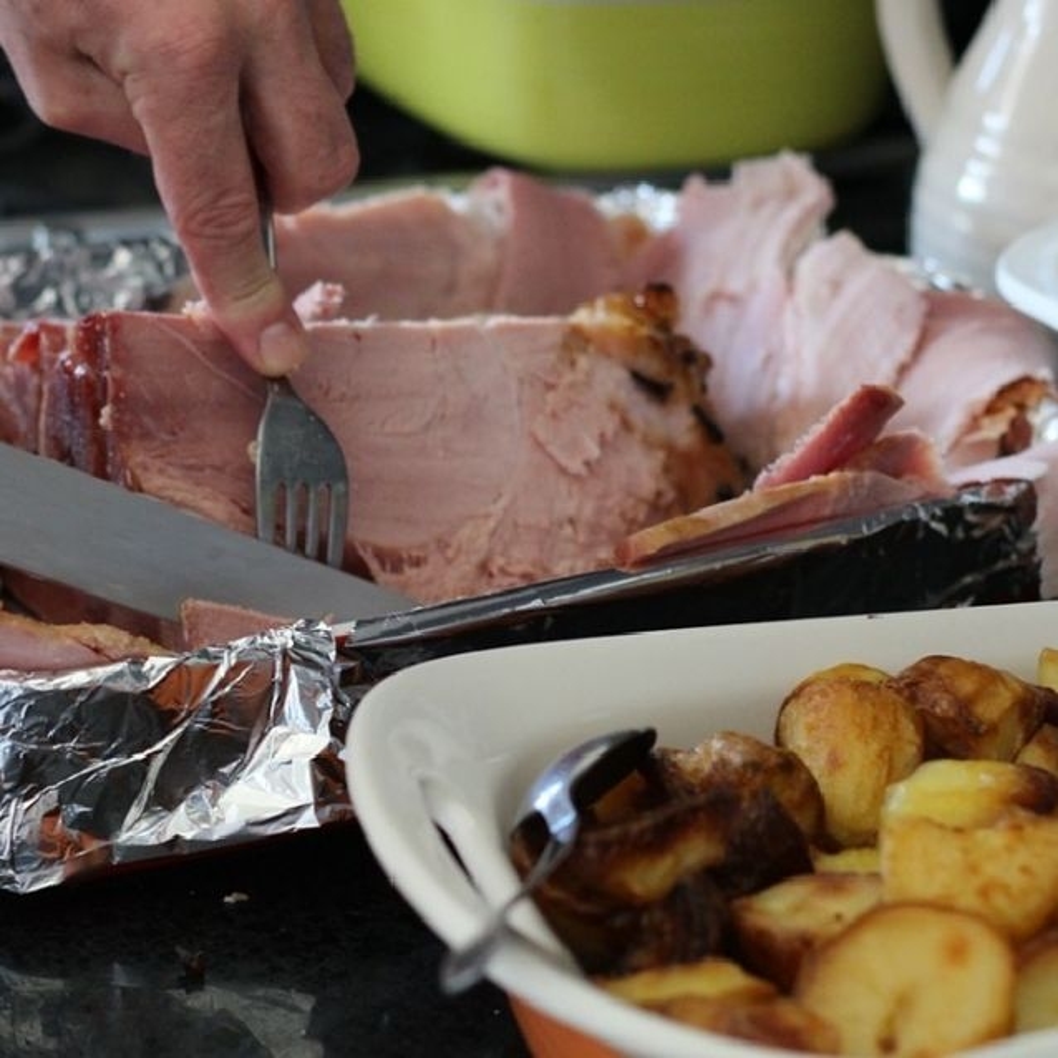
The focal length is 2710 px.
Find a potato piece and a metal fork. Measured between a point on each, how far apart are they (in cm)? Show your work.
Potato piece: pixel (851, 745), depth ≈ 64.7 cm
Metal fork: pixel (297, 466), depth ≈ 84.1 cm
Gap across the image ≈ 16.5 cm
Depth gap = 84.1 - 64.7 = 19.4 cm
Total distance = √(gap across the image² + depth gap²) = √(16.5² + 19.4²) = 25.5 cm
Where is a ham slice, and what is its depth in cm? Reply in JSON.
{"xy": [810, 483], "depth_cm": 80.5}
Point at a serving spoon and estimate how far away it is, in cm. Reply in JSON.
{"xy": [561, 825], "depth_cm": 60.7}
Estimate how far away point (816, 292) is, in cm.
96.5
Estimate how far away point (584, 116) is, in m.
1.174
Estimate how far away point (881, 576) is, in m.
0.796
